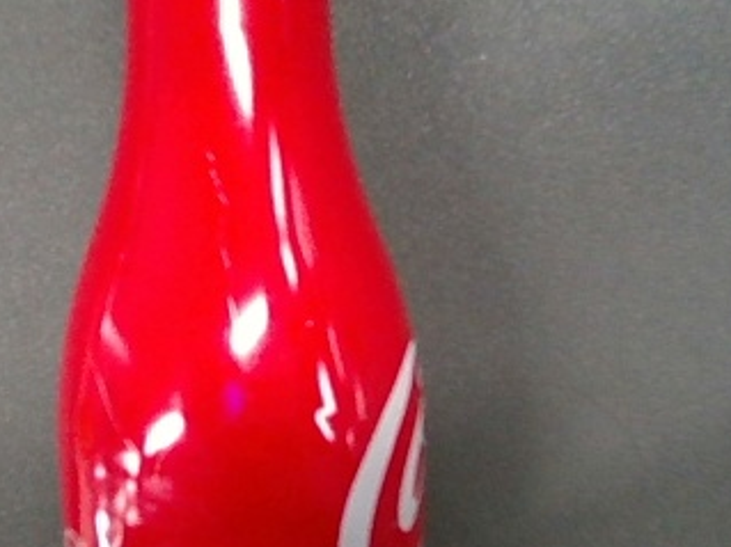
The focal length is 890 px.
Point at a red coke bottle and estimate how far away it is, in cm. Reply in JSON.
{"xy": [241, 392], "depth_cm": 10.5}
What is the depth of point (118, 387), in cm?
10.8
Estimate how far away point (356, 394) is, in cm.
10.8
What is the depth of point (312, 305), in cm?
10.7
